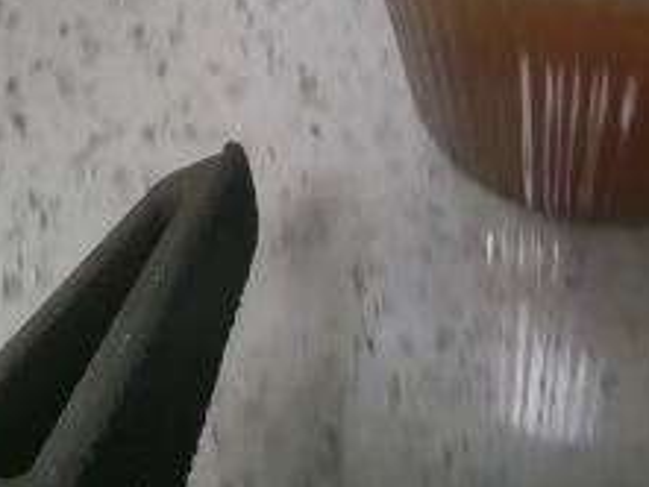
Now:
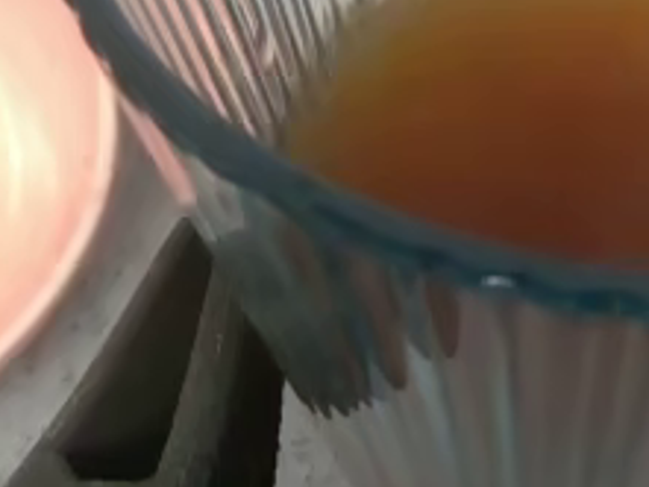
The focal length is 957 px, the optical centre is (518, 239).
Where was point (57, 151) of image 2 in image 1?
out of view
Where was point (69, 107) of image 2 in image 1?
out of view
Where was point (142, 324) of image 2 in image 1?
on the gripper
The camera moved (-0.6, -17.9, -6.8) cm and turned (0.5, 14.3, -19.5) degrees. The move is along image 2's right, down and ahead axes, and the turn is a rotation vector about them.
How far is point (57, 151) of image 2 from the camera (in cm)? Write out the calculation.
Same point in image 1: out of view, so can't triangulate
Depth by eye ≈ 22.5 cm
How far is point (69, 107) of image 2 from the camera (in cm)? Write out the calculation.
Same point in image 1: out of view, so can't triangulate
Depth by eye ≈ 21.8 cm
